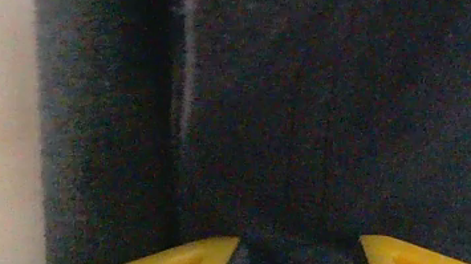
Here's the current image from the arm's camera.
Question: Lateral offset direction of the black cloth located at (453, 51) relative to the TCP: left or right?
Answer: Right.

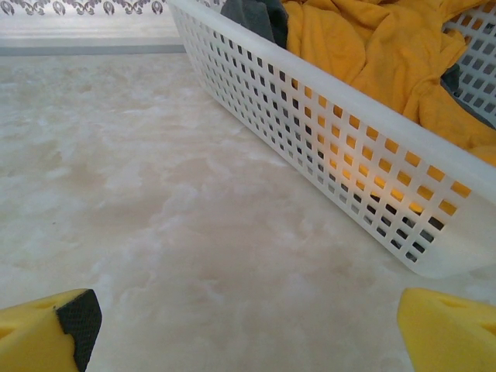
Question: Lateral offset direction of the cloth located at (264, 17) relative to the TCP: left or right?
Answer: Right.

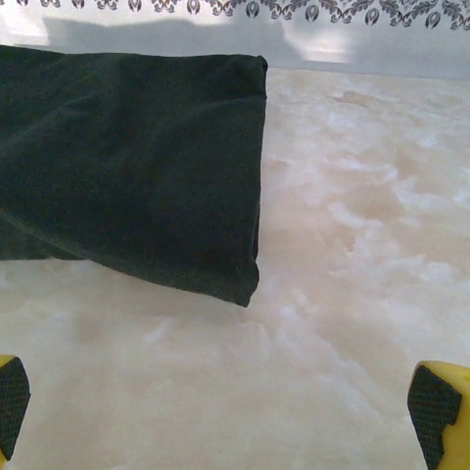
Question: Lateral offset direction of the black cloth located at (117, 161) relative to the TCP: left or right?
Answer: Left.

